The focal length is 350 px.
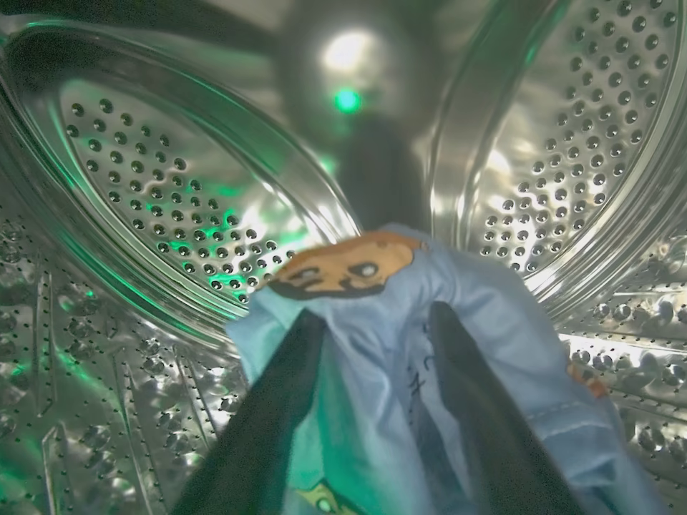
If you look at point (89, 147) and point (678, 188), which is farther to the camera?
point (89, 147)

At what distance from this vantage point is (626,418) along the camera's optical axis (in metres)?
0.207

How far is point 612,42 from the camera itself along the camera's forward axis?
0.701 ft

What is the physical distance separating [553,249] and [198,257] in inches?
12.06

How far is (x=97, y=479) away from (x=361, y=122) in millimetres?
284

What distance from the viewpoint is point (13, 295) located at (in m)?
0.244

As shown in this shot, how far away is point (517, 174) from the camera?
264mm

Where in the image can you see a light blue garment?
(500, 300)

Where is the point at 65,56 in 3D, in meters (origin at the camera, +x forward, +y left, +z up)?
(0.251, 0.194, 0.140)

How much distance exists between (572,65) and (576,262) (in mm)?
154

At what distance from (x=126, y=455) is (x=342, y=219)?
0.217 metres

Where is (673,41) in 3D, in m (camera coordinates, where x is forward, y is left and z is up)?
(0.203, -0.227, 0.150)

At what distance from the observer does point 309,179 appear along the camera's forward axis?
0.286 meters

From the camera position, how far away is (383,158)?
0.269 metres

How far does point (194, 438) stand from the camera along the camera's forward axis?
0.884 ft

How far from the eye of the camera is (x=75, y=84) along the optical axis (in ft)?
0.869
